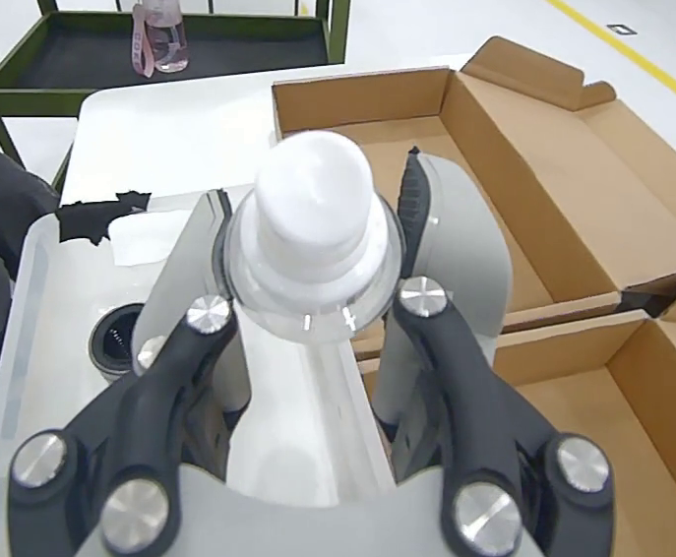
**From this vantage point, how far off is the spot at (409,76), in metres? Reply in plain English.**
0.513 m, roughly.

**Can you measure the spot at (403,6) to the spot at (576,404), in metres? Reply in plain English.**
I get 2.258 m.

**How far away from the viewer does the spot at (205,156) sit, in metres? Reply in plain English.**
The spot at (205,156) sits about 0.514 m away.

**Looking at this photo, what's the depth of the spot at (432,268), in metres? Reply in plain English.**
It's 0.103 m away.

